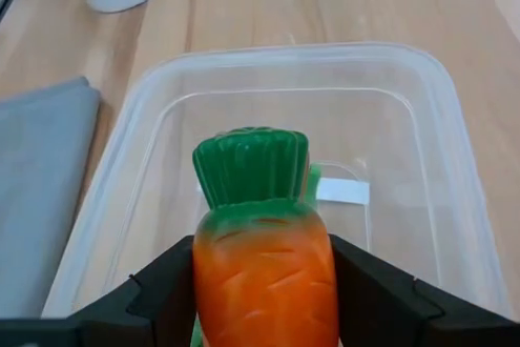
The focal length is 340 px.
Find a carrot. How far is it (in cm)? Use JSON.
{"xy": [264, 271], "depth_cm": 8.2}
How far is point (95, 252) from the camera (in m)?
0.186
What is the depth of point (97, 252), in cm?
18.6
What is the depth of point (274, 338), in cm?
8.0
